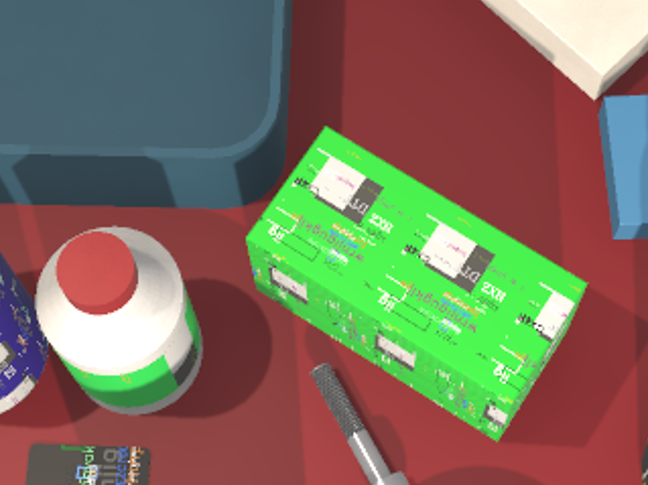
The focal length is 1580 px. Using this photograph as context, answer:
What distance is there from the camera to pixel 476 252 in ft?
2.15

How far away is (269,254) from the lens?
2.174 ft

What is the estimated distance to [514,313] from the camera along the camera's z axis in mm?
648

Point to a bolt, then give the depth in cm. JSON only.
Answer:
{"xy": [360, 443], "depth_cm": 69.3}

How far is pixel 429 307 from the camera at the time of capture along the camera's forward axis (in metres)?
0.65

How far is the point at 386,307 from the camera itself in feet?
2.13

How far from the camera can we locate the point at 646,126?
2.395ft
